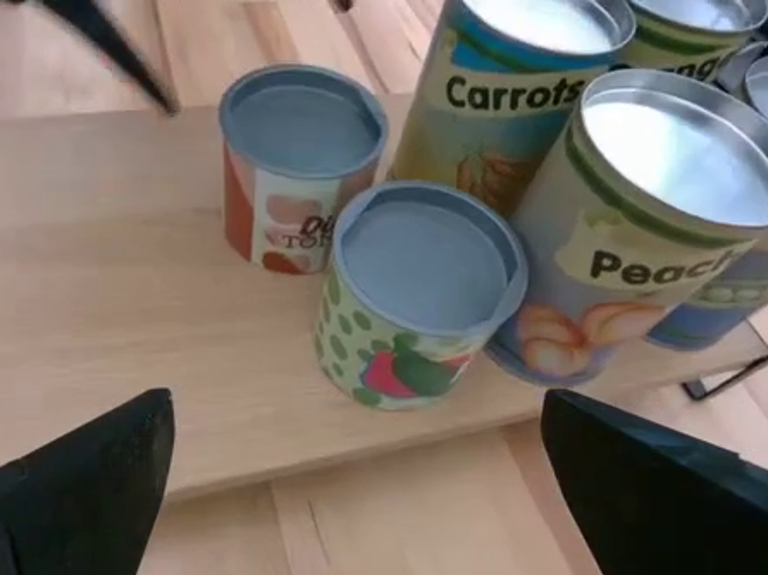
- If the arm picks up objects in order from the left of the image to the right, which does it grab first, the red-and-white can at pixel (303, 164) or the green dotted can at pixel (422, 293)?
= the red-and-white can
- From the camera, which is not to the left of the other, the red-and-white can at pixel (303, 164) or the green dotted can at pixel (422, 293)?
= the green dotted can
